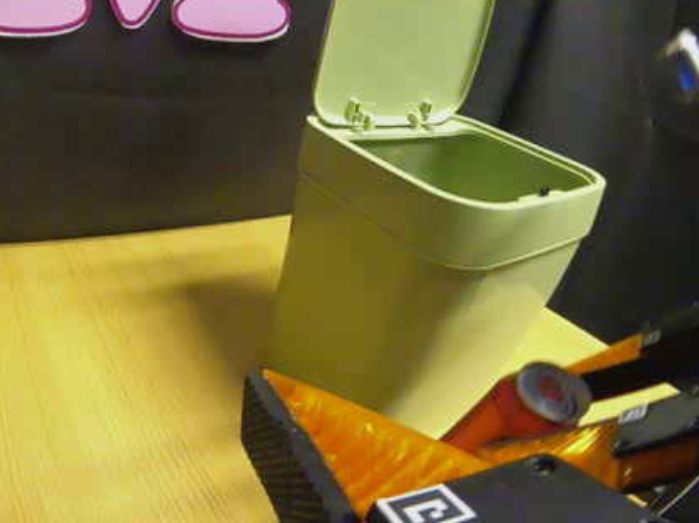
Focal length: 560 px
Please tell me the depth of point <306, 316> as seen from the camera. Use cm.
Its depth is about 47.5 cm.
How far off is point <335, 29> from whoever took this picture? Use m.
That's 0.403 m.
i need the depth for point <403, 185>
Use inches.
Roughly 13.4 in from the viewpoint.
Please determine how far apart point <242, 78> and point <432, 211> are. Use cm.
Close to 36.5 cm.
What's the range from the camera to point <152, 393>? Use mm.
Depth: 465 mm.
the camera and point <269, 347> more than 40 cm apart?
yes
